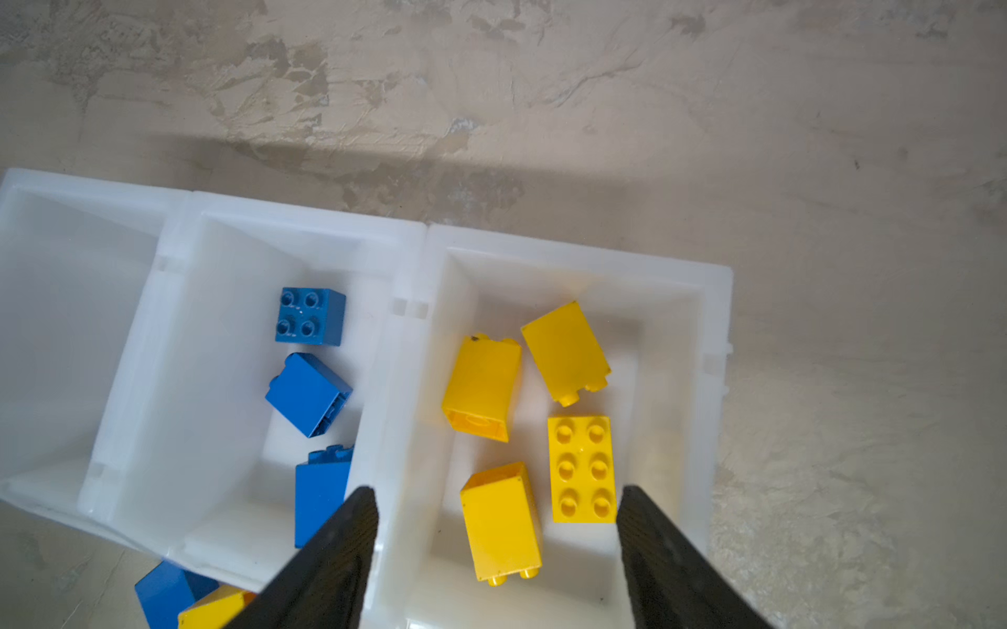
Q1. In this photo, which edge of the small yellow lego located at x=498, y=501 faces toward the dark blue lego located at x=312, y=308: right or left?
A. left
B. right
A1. A. left

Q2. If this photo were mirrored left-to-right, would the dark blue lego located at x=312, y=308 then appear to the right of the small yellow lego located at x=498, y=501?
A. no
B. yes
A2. B. yes

